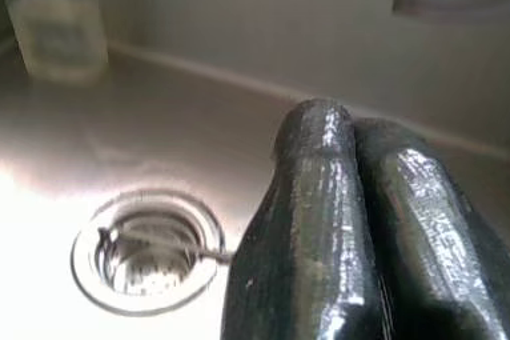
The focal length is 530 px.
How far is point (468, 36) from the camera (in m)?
0.430
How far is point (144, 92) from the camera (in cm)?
52.2
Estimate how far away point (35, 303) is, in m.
0.350
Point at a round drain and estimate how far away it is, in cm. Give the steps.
Position in the image: (140, 262)
Endpoints: (72, 252), (221, 252)
Apparent size = 221 - 72 = 149 px
True size ≈ 10.7 cm
Depth = focal length * true size / apparent size = 530 * 10.7 / 149 = 38.1 cm
